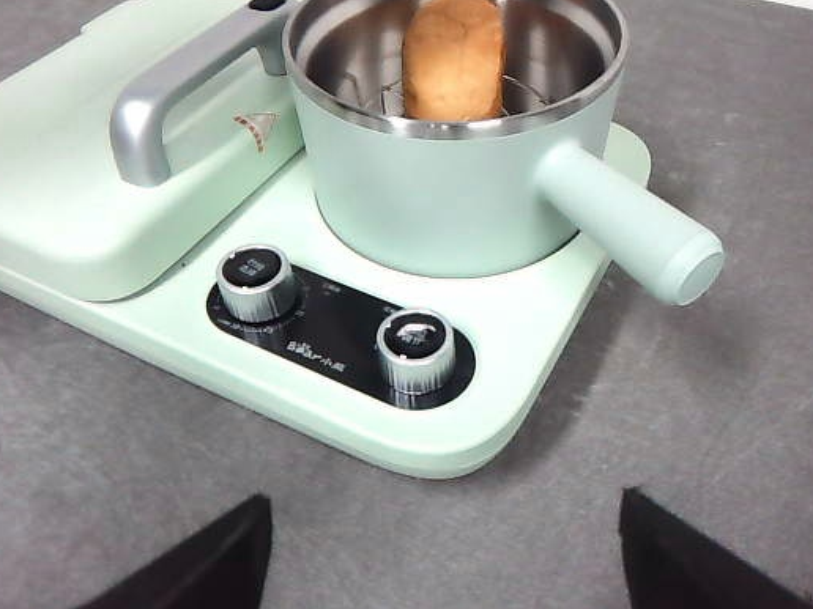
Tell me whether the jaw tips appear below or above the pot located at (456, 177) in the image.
below
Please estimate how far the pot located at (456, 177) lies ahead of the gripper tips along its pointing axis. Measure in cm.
20.2
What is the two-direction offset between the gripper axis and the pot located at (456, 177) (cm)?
0.5 to the right / 3.0 up
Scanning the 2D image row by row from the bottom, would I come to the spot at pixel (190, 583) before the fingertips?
yes
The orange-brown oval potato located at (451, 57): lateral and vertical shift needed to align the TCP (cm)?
0.3 to the right / 7.7 up
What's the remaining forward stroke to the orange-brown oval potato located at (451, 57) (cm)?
24.3
